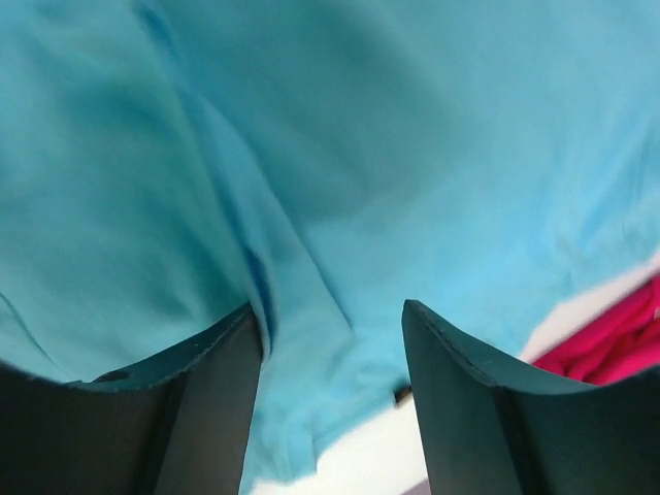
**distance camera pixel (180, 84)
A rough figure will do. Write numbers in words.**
four inches

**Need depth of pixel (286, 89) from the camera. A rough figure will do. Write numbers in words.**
five inches

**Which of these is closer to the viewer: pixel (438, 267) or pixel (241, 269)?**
pixel (241, 269)

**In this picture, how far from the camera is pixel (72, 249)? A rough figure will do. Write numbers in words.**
five inches

